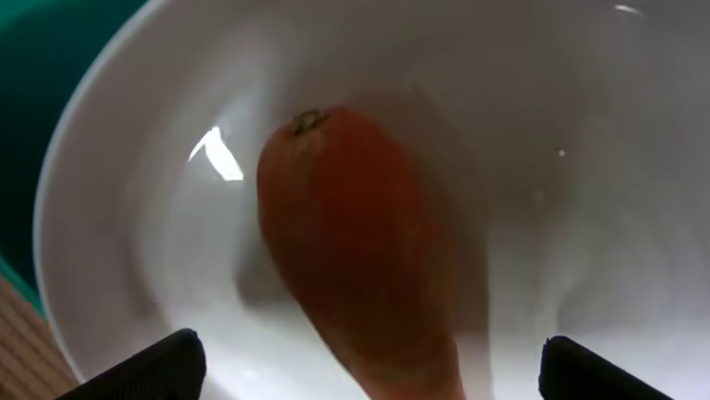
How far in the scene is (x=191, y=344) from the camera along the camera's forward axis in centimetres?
9.2

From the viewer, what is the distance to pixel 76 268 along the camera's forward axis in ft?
0.311

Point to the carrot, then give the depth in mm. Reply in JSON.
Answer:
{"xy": [361, 270], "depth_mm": 88}

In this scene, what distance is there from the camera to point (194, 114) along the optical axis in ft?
0.284

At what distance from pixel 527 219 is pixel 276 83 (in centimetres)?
6.4

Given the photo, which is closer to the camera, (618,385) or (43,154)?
(618,385)

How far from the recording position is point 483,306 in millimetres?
105

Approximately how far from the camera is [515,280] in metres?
0.101

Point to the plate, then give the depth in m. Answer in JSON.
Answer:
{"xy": [622, 170], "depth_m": 0.086}

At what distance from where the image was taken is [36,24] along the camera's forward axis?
68mm

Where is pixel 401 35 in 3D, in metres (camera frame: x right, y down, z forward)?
(0.009, -0.032, 0.079)

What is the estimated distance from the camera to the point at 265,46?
79 mm

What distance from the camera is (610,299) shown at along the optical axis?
102 millimetres

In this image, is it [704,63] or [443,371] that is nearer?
[704,63]

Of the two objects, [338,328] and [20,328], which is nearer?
[338,328]

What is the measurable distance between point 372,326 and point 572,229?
5.3cm

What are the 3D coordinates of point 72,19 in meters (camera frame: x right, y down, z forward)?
(-0.046, -0.029, 0.069)

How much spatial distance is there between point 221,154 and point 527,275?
8.0 cm

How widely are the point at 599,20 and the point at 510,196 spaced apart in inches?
1.52
